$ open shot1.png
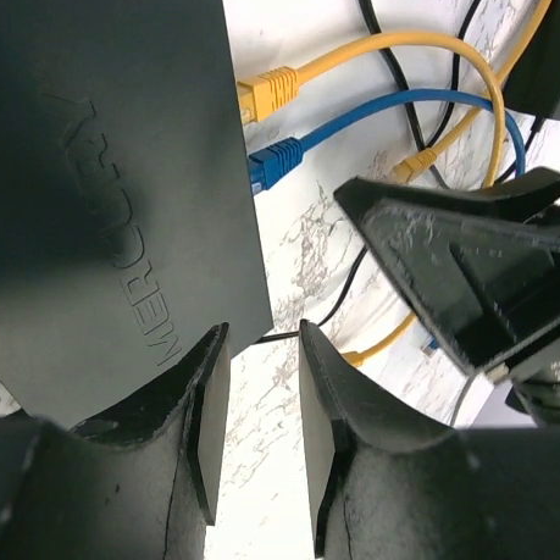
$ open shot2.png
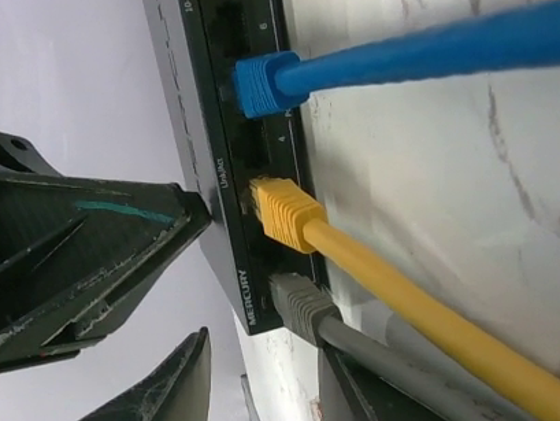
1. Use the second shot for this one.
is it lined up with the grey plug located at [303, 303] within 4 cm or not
Yes
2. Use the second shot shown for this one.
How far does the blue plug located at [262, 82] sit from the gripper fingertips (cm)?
6.9 cm
